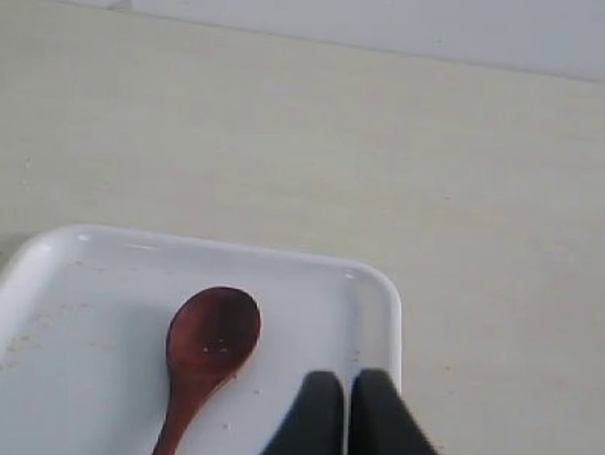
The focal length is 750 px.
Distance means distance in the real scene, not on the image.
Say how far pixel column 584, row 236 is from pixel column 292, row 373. 0.228 metres
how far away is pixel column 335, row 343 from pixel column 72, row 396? 0.123 metres
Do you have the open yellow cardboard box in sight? no
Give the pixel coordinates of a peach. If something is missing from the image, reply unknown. unknown
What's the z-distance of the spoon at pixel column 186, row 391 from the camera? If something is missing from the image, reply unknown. 0.333 metres
